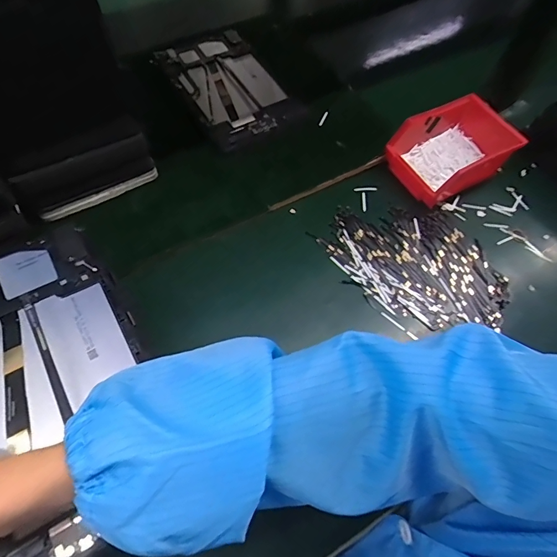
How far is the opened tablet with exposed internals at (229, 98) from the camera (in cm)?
62.0
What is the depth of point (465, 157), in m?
0.49
